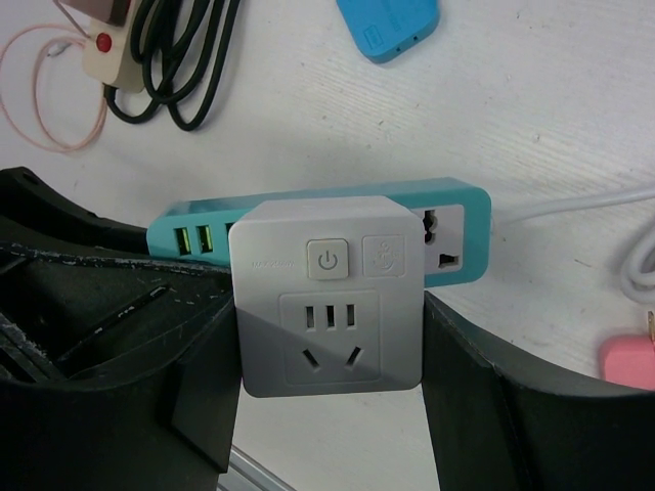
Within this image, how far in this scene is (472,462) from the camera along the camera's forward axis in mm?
86

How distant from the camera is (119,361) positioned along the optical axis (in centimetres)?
8.3

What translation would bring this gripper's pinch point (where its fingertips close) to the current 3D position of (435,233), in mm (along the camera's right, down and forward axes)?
(46, -26, 31)

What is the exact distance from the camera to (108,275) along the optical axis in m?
0.161

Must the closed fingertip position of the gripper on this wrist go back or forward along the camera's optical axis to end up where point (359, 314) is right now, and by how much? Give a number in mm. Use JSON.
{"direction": "back", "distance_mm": 27}

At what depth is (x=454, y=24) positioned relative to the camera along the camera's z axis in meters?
0.256

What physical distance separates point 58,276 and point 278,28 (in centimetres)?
24.1

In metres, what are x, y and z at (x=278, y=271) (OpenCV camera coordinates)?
(-0.017, 0.006, 0.119)

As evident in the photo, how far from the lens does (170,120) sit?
35.2 centimetres

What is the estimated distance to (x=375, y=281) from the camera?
120 millimetres

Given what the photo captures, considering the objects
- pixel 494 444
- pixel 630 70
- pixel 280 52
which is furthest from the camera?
pixel 280 52

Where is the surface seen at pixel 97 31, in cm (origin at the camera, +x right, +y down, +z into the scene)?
(-20.0, -18.6, 33.4)

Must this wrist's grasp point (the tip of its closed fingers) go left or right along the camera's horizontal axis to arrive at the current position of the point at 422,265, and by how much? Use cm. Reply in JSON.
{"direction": "right", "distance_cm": 2.7}

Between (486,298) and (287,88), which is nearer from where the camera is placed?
(486,298)

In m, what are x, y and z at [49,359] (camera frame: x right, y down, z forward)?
(-0.108, 0.040, 0.149)

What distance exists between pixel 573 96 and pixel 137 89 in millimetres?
344

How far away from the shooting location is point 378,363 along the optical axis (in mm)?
125

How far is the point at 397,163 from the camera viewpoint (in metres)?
0.281

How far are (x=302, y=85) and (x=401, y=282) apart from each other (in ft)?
0.751

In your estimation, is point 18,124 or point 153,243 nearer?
point 153,243

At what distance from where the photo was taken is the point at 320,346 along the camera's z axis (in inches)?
4.87

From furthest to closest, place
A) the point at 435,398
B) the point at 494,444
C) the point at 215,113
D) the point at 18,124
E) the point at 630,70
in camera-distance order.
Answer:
the point at 18,124 > the point at 215,113 > the point at 630,70 > the point at 435,398 > the point at 494,444

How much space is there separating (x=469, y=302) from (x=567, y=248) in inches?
2.73

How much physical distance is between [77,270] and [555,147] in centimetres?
26.1

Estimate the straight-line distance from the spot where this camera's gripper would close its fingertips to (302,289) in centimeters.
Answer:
3.1

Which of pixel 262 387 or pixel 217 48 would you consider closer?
pixel 262 387

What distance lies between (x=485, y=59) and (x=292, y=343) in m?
0.225
